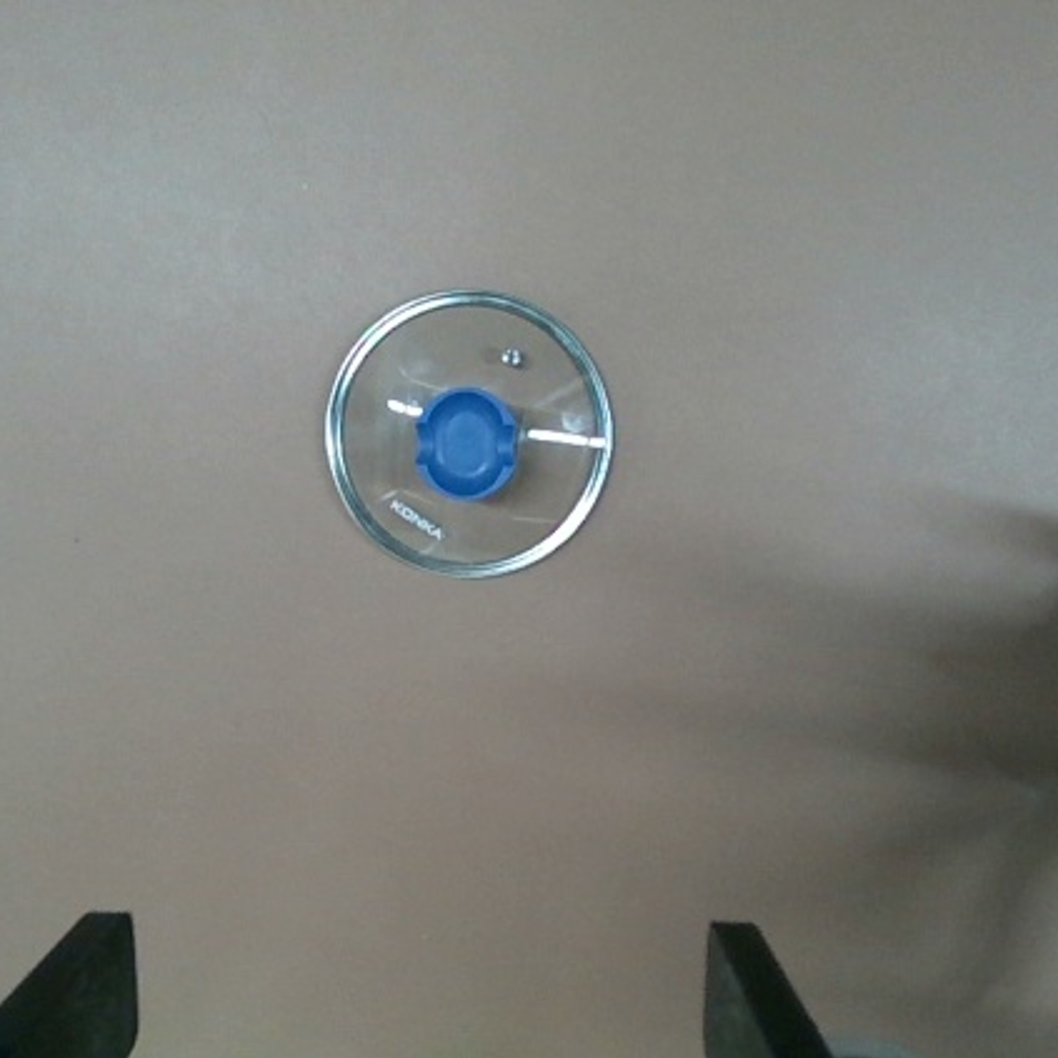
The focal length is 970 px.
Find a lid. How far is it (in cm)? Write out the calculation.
Location: (466, 423)
Edges: (341, 369), (596, 496)
Span in pixels = √((596 − 341)² + (496 − 369)²) = 285 px
Real span ≈ 17.1 cm
Depth = focal length × real span ÷ span in pixels = 970 × 17.1 ÷ 285 = 58.2 cm
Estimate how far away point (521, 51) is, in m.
0.541
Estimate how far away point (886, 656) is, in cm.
61.7
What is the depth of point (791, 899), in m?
0.657
